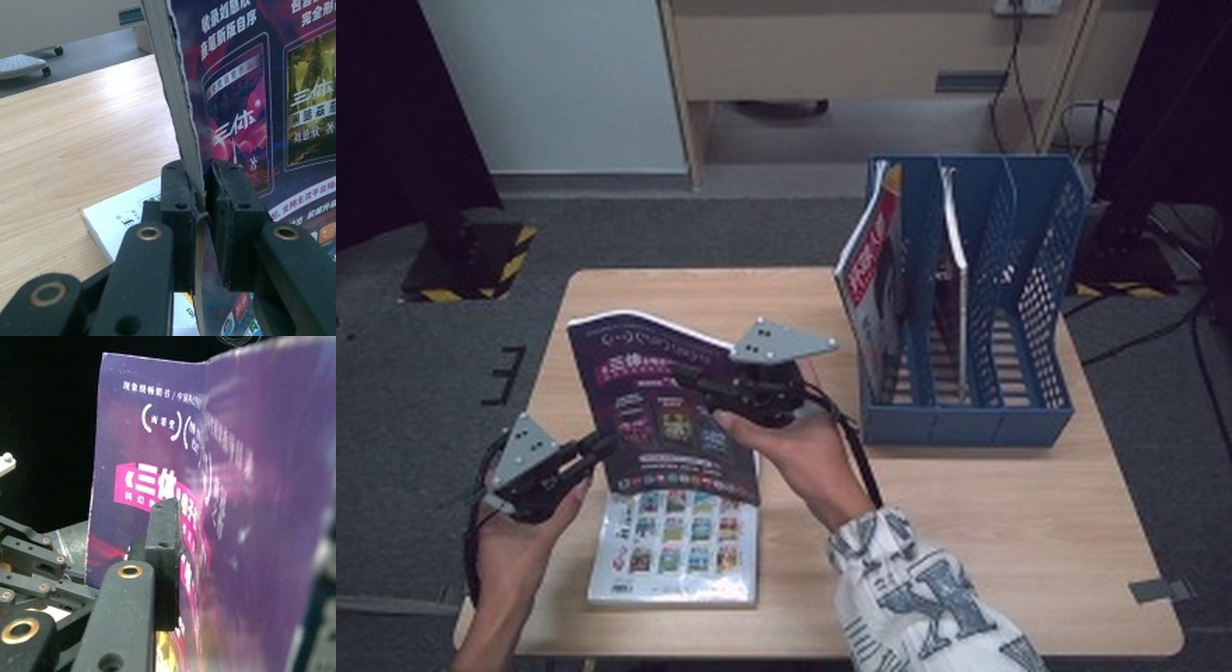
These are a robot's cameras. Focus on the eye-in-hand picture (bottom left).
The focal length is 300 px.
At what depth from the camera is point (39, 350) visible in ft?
3.351

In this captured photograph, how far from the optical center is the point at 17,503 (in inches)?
49.00

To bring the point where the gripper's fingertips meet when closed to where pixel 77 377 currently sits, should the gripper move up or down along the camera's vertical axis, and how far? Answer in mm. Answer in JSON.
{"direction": "up", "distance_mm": 475}

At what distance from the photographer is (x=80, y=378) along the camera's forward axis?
112.7cm

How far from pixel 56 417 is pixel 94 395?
0.553 ft

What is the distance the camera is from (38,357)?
1030 millimetres

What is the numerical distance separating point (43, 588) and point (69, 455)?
112.6 centimetres

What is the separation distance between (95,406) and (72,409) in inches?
3.67

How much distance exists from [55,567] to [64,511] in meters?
1.202

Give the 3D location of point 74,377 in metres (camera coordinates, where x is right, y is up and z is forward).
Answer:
(-0.340, 0.464, 1.113)

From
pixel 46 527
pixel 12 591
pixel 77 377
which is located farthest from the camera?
pixel 46 527

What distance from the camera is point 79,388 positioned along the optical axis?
1139 mm

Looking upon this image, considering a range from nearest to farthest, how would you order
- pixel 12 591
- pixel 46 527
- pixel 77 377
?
1. pixel 12 591
2. pixel 77 377
3. pixel 46 527

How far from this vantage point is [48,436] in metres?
1.172

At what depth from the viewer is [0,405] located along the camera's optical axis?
104.6 centimetres

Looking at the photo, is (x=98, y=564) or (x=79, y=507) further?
(x=79, y=507)

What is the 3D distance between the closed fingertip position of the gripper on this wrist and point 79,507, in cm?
135.5

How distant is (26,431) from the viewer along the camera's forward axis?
1.126 meters

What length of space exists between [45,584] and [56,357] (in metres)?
1.063

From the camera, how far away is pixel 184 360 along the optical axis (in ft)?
4.195

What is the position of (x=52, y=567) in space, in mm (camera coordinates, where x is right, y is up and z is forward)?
(-88, -49, 233)

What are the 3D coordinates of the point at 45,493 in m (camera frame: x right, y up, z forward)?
(-0.516, 0.044, 1.286)

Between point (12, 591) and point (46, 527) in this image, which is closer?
point (12, 591)

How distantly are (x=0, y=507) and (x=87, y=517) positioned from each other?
0.372 m

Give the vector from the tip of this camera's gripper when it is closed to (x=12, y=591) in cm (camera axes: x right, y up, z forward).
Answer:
(-11.0, -4.7, 8.2)
